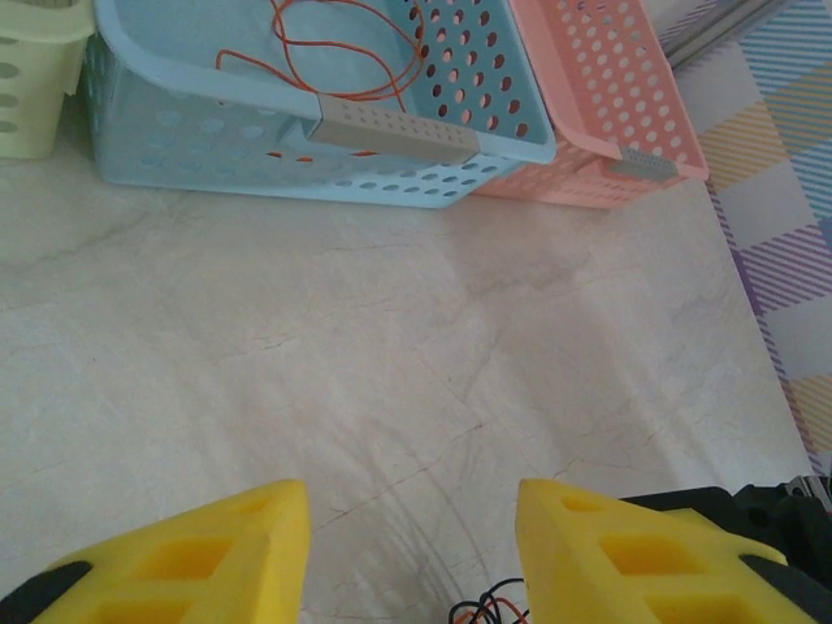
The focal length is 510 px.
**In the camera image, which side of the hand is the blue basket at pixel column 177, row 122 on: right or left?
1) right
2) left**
2)

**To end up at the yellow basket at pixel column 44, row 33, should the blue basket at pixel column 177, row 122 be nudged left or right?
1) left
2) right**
1)

